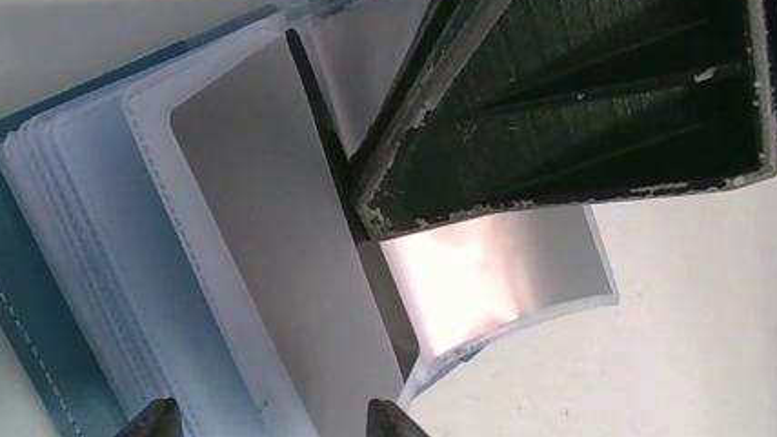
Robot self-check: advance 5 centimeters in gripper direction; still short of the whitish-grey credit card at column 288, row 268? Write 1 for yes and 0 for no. 0
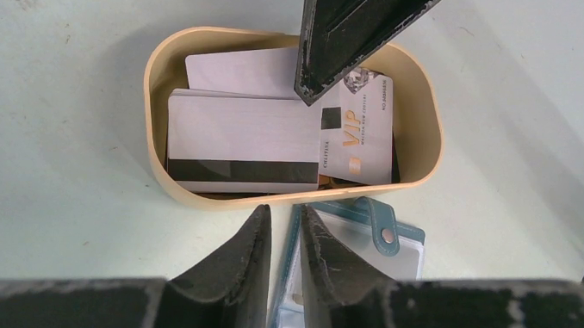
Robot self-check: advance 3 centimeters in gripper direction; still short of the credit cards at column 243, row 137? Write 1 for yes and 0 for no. 1
